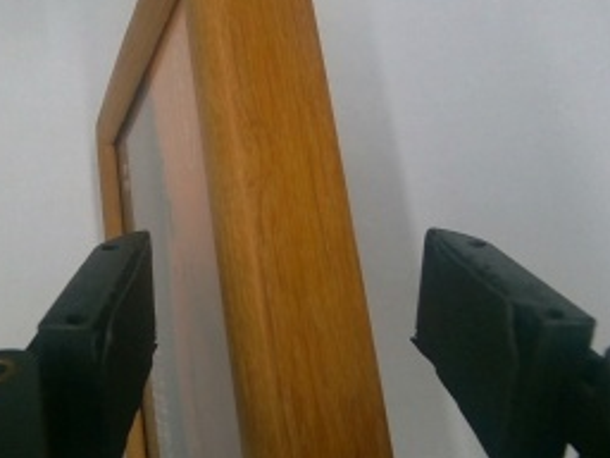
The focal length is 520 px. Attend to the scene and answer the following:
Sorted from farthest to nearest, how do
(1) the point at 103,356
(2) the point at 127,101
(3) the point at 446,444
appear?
(3) the point at 446,444
(2) the point at 127,101
(1) the point at 103,356

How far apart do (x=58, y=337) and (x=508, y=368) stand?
0.06 meters

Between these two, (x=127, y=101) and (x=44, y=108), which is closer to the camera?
(x=127, y=101)

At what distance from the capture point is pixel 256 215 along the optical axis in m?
0.08

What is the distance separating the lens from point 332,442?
0.235 ft

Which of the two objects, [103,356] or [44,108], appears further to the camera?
[44,108]

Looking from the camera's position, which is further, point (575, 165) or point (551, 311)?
point (575, 165)

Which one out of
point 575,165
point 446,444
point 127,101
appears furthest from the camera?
point 575,165

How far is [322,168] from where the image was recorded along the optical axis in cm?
8.3

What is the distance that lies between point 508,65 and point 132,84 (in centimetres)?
14.7

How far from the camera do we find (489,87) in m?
0.21

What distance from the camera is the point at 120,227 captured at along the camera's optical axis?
180 millimetres

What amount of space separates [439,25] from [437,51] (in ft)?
0.04

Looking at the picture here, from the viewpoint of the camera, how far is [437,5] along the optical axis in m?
0.21

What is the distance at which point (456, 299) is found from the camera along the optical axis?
89 millimetres

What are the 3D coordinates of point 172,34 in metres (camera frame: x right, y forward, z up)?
(-0.024, 0.092, 0.036)

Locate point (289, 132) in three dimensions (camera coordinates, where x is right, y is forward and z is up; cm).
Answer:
(-0.3, 8.4, 1.6)

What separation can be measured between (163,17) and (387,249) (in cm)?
12.6

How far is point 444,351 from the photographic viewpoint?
0.09 m

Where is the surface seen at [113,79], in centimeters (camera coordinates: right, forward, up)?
(-6.3, 16.4, 4.9)

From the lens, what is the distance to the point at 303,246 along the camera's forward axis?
80mm
